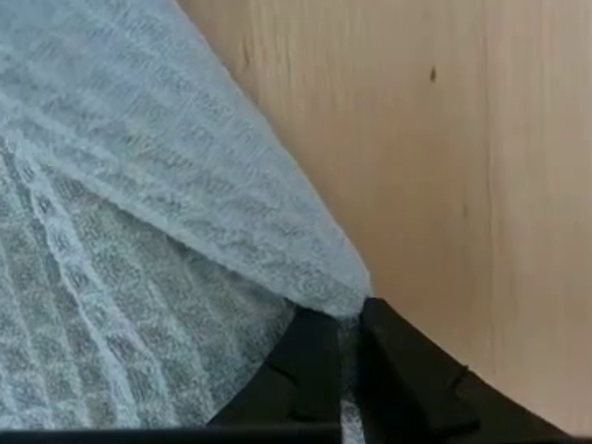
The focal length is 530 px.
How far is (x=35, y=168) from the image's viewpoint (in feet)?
0.39

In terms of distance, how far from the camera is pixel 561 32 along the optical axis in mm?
112

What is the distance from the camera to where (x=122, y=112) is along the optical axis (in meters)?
0.12

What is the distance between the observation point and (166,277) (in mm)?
120

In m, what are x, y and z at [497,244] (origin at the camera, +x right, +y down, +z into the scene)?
(0.046, 0.005, 0.121)

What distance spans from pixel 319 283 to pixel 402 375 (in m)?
0.04

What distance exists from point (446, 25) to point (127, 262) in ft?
0.28

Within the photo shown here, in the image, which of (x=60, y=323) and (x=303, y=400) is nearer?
(x=303, y=400)

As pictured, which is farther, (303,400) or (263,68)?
(263,68)

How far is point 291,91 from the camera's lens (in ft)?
0.39

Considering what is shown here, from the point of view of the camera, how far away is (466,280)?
12.2 cm

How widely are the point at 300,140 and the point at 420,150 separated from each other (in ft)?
0.09

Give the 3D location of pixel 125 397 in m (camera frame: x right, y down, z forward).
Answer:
(-0.040, 0.041, 0.124)

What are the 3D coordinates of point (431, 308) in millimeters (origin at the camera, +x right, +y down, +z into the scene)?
(32, 20, 124)

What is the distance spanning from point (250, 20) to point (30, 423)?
0.11 m

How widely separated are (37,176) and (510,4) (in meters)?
0.11

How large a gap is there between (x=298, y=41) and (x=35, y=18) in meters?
0.06

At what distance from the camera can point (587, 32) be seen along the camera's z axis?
0.11m

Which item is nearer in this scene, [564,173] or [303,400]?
[303,400]

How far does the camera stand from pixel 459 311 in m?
0.12

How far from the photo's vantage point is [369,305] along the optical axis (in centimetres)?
9.7
